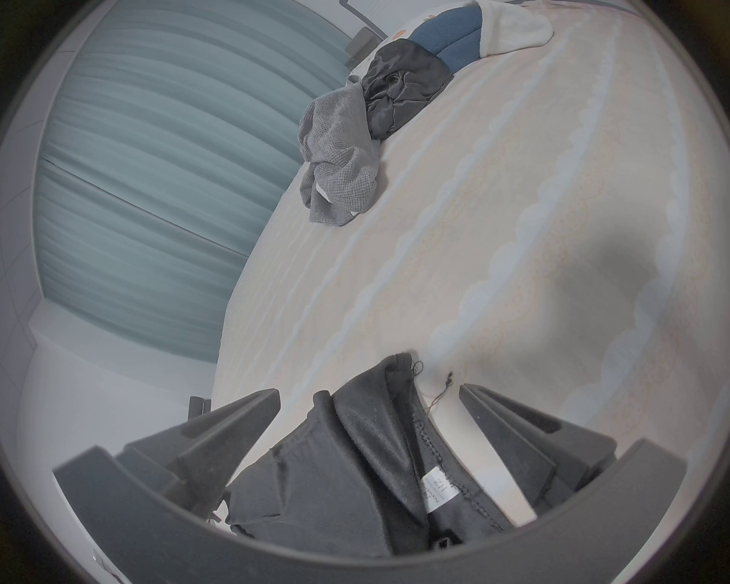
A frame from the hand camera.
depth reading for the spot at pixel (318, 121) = 204 millimetres.
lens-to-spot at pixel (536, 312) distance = 79 millimetres.
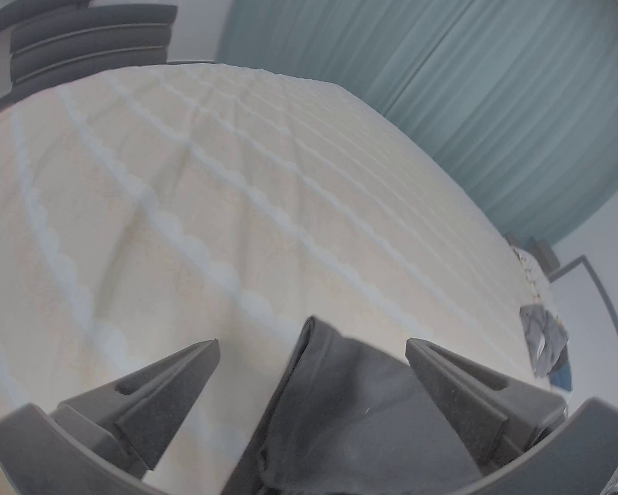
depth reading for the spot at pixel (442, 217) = 429 millimetres.
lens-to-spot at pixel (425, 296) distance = 232 millimetres.
